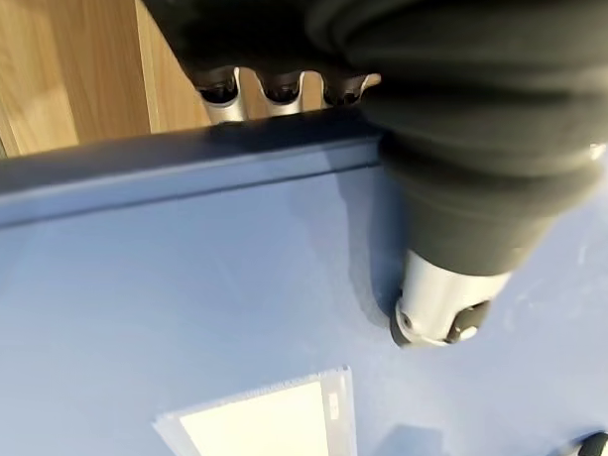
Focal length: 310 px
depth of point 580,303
About 11.5 cm.
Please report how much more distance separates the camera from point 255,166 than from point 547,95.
About 2.4 cm.
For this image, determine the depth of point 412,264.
About 8.2 cm.
